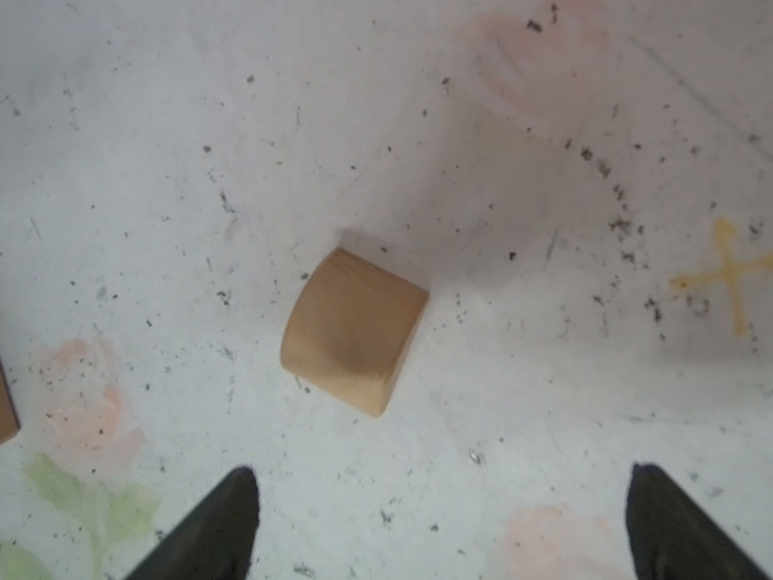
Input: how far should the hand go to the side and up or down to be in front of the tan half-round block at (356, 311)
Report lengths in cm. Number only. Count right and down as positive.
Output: [-2.1, -1.6]
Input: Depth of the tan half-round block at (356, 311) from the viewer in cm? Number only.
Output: 11.8
